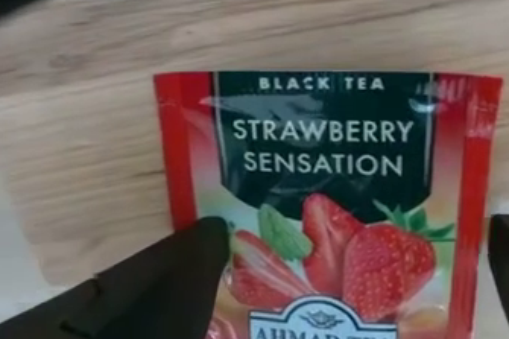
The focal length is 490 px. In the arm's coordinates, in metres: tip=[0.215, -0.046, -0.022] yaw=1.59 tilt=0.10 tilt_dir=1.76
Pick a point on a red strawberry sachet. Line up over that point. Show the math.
Red strawberry sachet: pixel (331, 227)
Spot straight below the gripper: (357, 240)
Gap right in the image: about -0.008 m
Gap up in the image: about 0.010 m
Image right, in the arm's axes = (cos(yaw), sin(yaw)) = (cos(1.59), sin(1.59)) = (-0.019, 1.000)
Image up, in the arm's axes = (-sin(yaw), cos(yaw)) = (-1.000, -0.019)
Move = gap right * image right + gap up * image up = -0.008 * (-0.019, 1.000) + 0.010 * (-1.000, -0.019) = (-0.010, -0.008) m
Goal = tip + move = (0.215, -0.046) + (-0.010, -0.008) = (0.205, -0.054) m
Distance to move = sqrt((-0.010)^2 + (-0.008)^2) = 0.013 m
Lined up before moving (within 0.02 m)? 0.013 < 0.02, so yes
